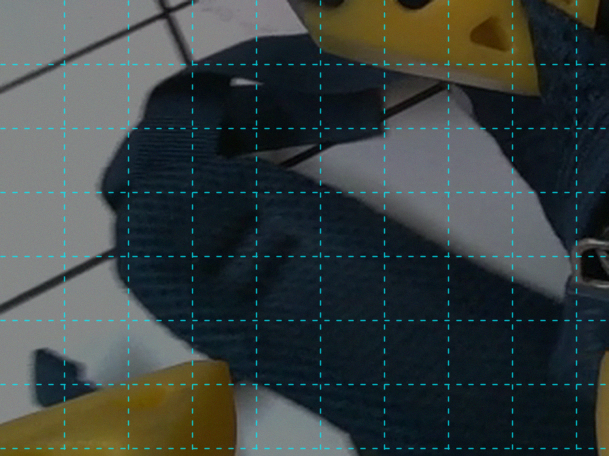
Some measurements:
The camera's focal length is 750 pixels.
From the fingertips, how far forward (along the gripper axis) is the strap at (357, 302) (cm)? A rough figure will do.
9 cm
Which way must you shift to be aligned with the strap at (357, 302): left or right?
Left
